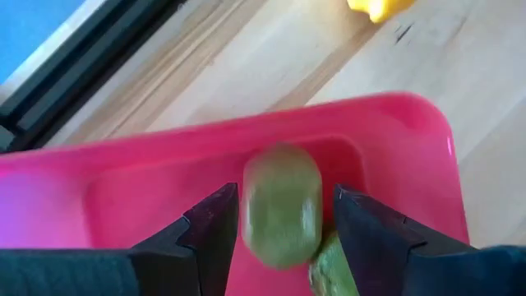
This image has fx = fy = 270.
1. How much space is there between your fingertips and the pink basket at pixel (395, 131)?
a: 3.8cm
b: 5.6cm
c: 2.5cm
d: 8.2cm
d
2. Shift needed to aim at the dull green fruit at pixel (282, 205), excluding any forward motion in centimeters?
0.3cm left, 0.6cm down
